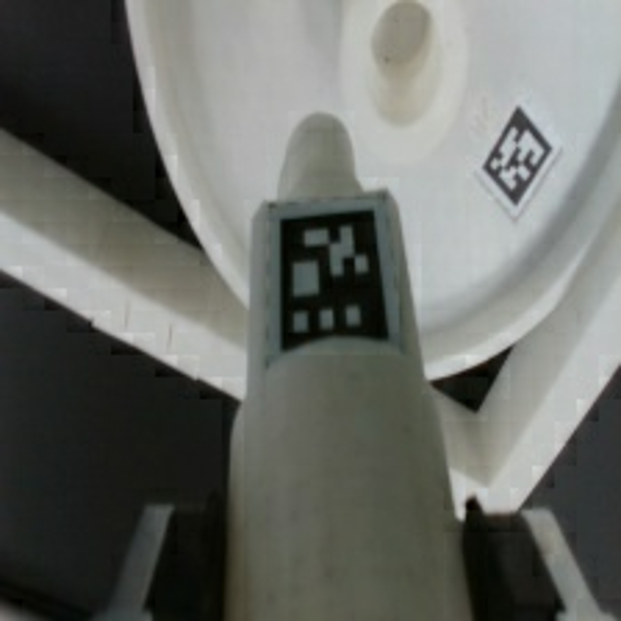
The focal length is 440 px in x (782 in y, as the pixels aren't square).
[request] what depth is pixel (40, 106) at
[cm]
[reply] I'd estimate 19.9 centimeters.
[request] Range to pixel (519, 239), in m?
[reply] Around 0.199 meters.
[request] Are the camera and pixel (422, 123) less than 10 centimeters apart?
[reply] No.
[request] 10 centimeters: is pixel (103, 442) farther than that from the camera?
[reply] Yes.
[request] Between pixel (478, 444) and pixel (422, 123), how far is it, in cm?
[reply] 12.6 centimeters
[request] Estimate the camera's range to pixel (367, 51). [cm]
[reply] It's about 16.4 centimeters away.
